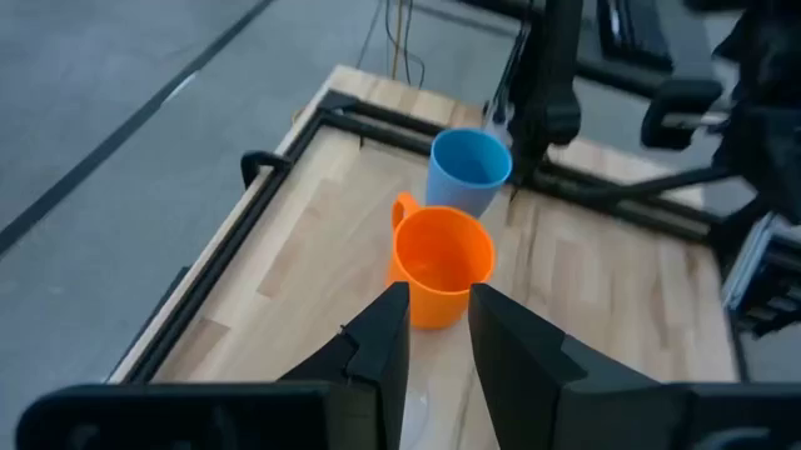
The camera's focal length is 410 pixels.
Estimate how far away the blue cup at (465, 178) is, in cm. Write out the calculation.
True size ≈ 8.3 cm
Endpoints: (458, 209), (478, 129)
Size in the image = sqrt((478 - 458)^2 + (209 - 129)^2) = 82 px
Depth = focal length * true size / size in the image = 410 * 8.3 / 82 = 41.5 cm
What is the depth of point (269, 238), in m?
0.581
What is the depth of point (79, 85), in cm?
187.1
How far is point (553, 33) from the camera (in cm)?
55.2
